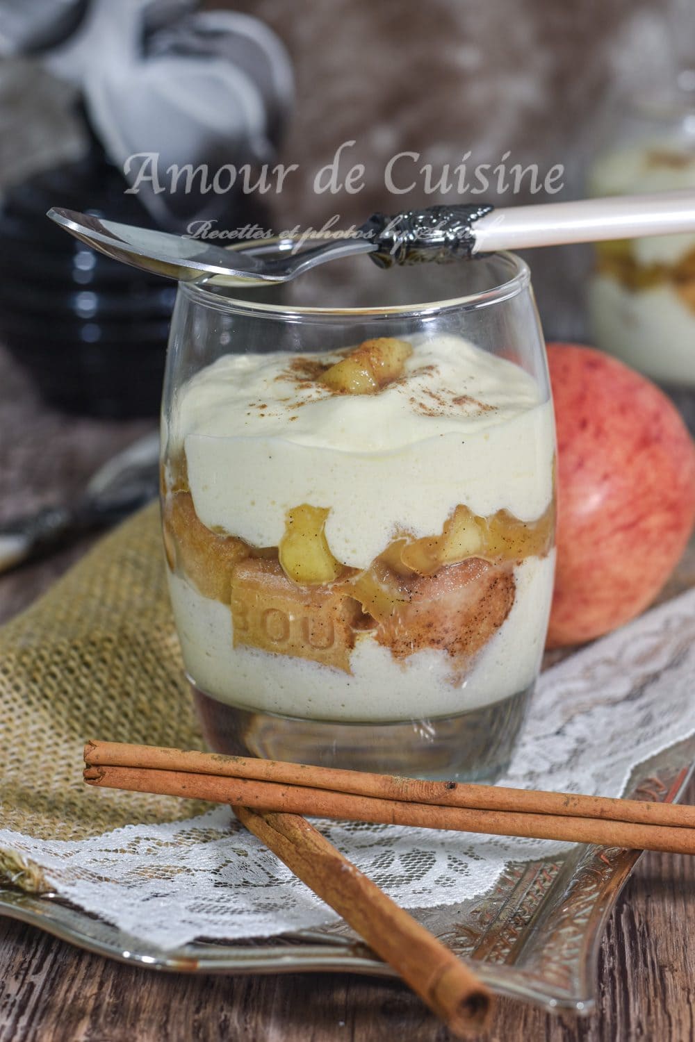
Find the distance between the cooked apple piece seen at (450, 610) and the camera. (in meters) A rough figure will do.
0.32 m
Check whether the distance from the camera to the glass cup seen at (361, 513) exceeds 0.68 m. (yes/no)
No
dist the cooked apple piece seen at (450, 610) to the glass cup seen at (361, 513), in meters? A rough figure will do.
0.03 m
